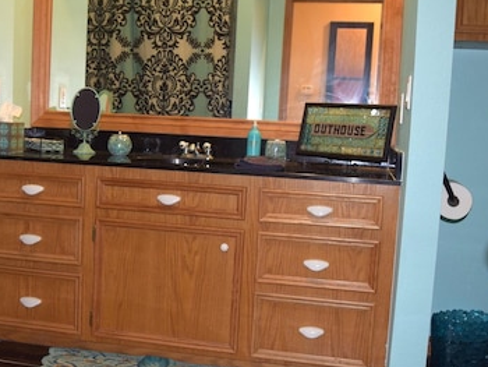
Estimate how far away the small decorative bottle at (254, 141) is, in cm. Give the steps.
Edges: (255, 121), (252, 157)
Real size ~ 16.7 cm
Size in pixels = sqrt((255 - 252)**2 + (157 - 121)**2) = 36 px
Focal length ~ 710 px
Depth = focal length * real size / size in pixels = 710 * 16.7 / 36 = 329.4 cm
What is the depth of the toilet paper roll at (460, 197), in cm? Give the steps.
Edges: (451, 179), (451, 222)
Real size ~ 19.2 cm
Size in pixels = 222 - 179 = 43 px
Depth = focal length * real size / size in pixels = 710 * 19.2 / 43 = 317.0 cm
